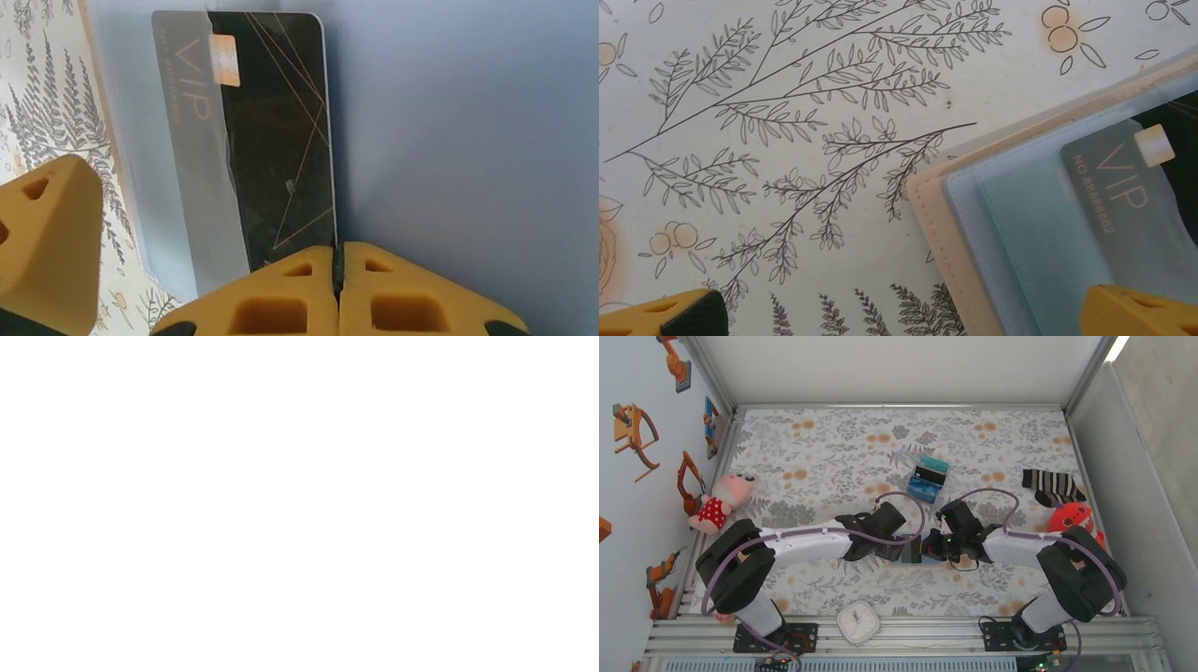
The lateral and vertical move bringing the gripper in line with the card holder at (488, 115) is 2 centimeters right and 4 centimeters up.
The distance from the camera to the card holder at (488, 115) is 7 centimeters.
